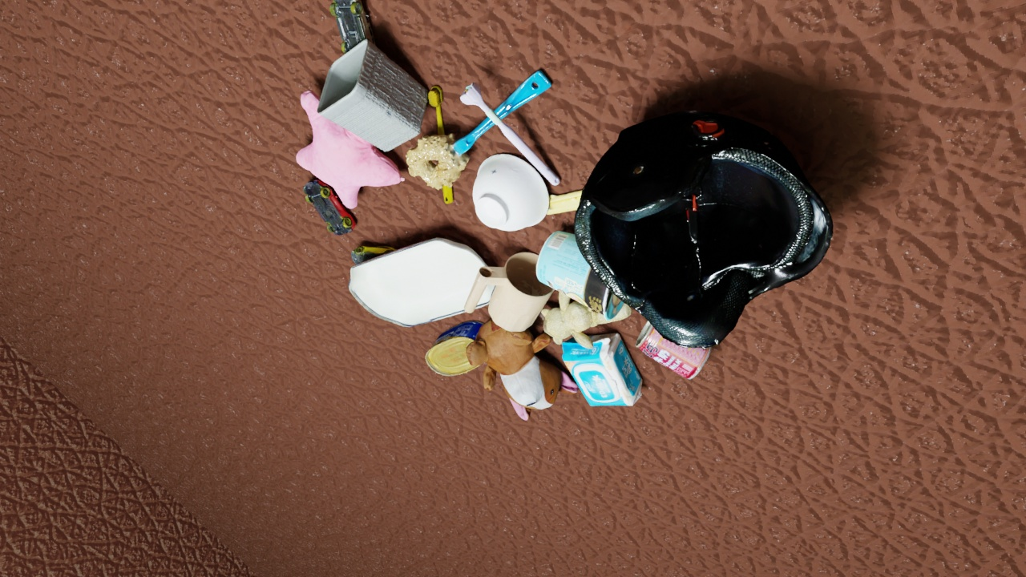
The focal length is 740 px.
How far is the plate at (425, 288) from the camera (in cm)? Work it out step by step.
Edges: (358, 303), (486, 264)
Physical size across the line of sight ~ 22.2 cm
Apparent size = sqrt((486 - 358)**2 + (303 - 264)**2) = 134 px
Distance = focal length * physical size / apparent size = 740 * 22.2 / 134 = 122.6 cm
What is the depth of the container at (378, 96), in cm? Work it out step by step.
Edges: (328, 71), (421, 125)
Physical size across the line of sight ~ 14.5 cm
Apparent size = sqrt((421 - 328)**2 + (125 - 71)**2) = 108 px
Distance = focal length * physical size / apparent size = 740 * 14.5 / 108 = 99.4 cm
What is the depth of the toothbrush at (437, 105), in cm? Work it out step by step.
Edges: (434, 85), (446, 204)
Physical size across the line of sight ~ 17.2 cm
Apparent size = sqrt((446 - 434)**2 + (204 - 85)**2) = 120 px
Distance = focal length * physical size / apparent size = 740 * 17.2 / 120 = 106.1 cm
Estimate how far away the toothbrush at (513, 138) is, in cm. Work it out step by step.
Edges: (465, 89), (554, 186)
Physical size across the line of sight ~ 17.2 cm
Apparent size = sqrt((554 - 465)**2 + (186 - 89)**2) = 132 px
Distance = focal length * physical size / apparent size = 740 * 17.2 / 132 = 96.4 cm
